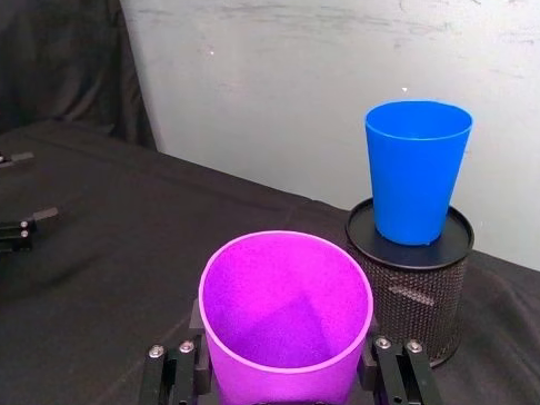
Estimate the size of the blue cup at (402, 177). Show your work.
True size ≈ 9.7 cm
Opposite edges: (386, 237), (424, 100)
Size in pixels = √((424 - 386)² + (237 - 100)²) = 142 px
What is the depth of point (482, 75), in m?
0.62
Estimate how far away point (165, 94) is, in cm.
106.3
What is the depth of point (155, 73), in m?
1.05
